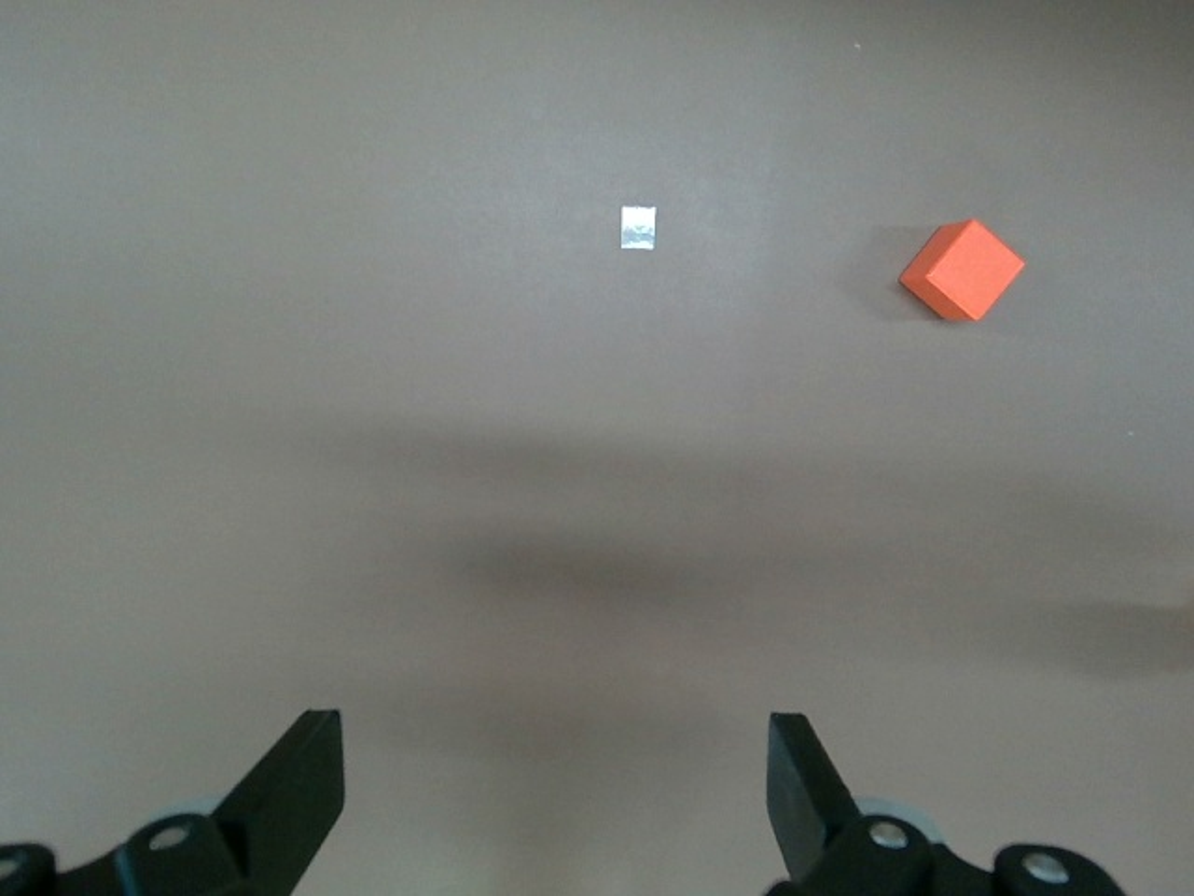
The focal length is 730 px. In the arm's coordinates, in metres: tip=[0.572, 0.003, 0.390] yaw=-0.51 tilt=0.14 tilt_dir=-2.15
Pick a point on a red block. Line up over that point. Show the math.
Red block: pixel (963, 269)
Going straight down, the gripper lands at: (593, 422)
Offset right in the picture ≈ 0.251 m
Offset up in the picture ≈ 0.108 m
Picture right, in the arm's axes = (cos(yaw), sin(yaw)) = (cos(-0.51), sin(-0.51)) = (0.873, -0.488)
Picture up, in the arm's axes = (-sin(yaw), cos(yaw)) = (0.488, 0.873)
Move = offset right × picture right + offset up × picture up = 0.251 × (0.873, -0.488) + 0.108 × (0.488, 0.873) = (0.272, -0.028) m
Goal = tip + move = (0.572, 0.003) + (0.272, -0.028) = (0.844, -0.025) m
Length of the move = √(0.272² + (-0.028)²) = 0.273 m
Lined up already (within 0.02 m)? 0.273 ≥ 0.02, so no
